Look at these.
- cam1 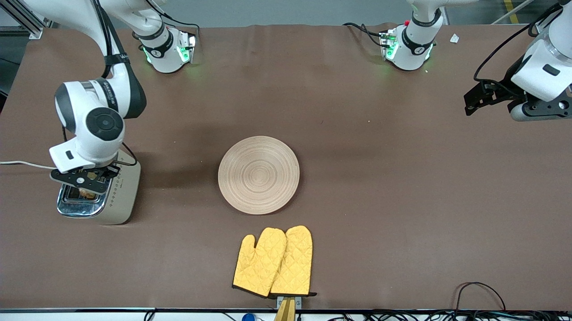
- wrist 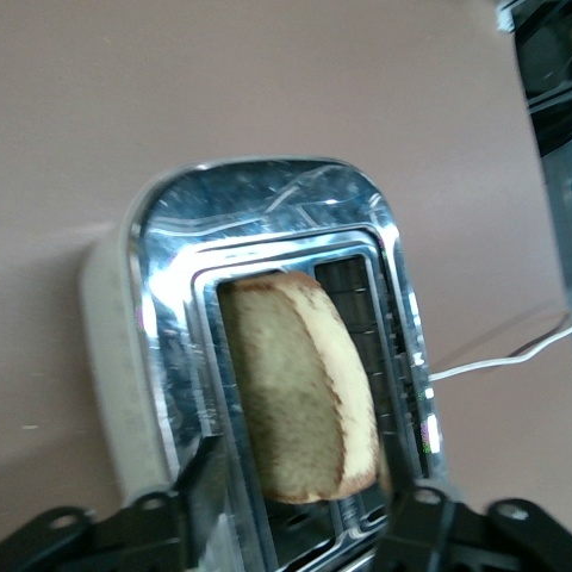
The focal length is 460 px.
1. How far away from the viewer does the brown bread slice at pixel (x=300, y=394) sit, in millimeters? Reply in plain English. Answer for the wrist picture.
Depth: 192 mm.
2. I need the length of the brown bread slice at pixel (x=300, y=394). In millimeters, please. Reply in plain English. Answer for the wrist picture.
My estimate is 100 mm.
